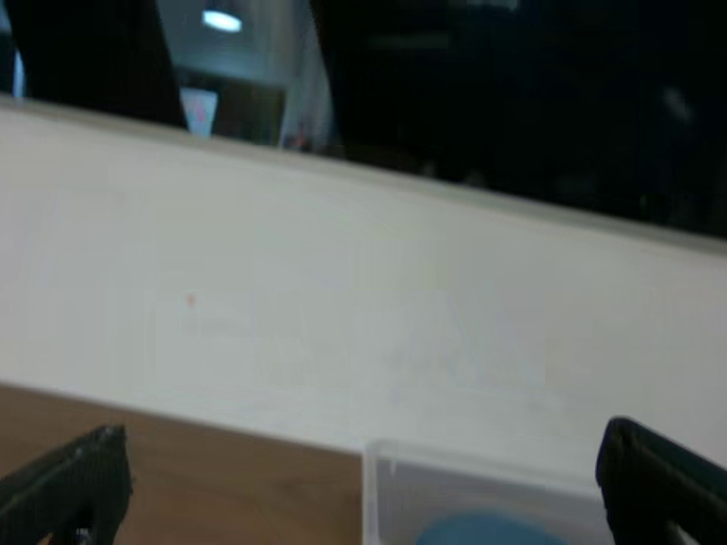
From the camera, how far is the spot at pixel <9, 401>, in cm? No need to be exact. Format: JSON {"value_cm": 61}
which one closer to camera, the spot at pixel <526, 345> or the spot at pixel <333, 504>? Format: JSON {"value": "spot at pixel <333, 504>"}
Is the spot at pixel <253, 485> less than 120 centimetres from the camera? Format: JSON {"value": true}
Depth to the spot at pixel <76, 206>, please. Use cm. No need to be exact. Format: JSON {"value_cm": 61}
